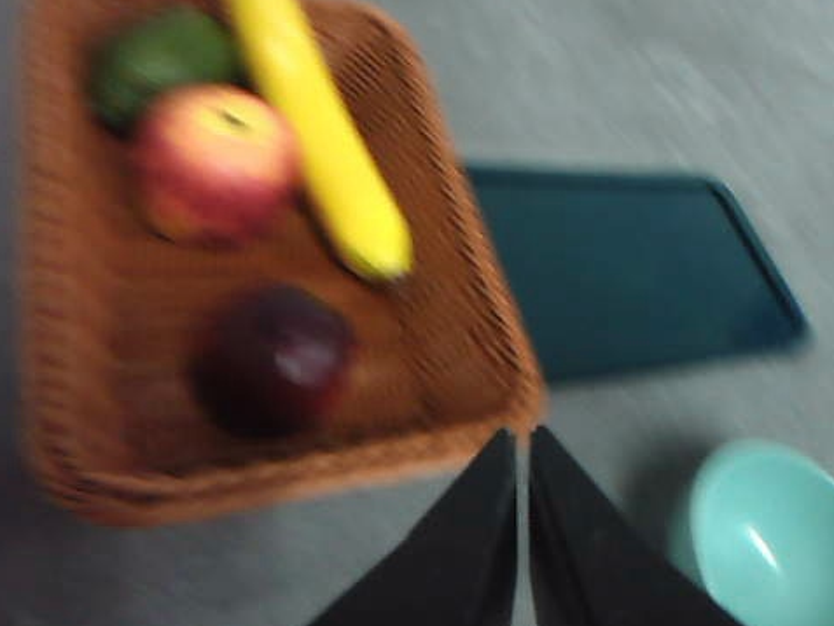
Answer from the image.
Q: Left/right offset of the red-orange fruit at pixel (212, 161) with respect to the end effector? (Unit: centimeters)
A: 13.4 centimeters left.
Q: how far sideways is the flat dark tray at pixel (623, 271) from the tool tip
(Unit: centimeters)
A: 6.4 centimeters right.
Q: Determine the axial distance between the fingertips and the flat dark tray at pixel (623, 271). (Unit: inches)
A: 15.0 inches.
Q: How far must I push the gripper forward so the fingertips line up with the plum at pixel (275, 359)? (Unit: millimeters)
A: 167 millimeters.
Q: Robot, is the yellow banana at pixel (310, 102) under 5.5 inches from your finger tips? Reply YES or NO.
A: NO.
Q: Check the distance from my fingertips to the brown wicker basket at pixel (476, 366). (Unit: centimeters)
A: 25.2 centimeters.
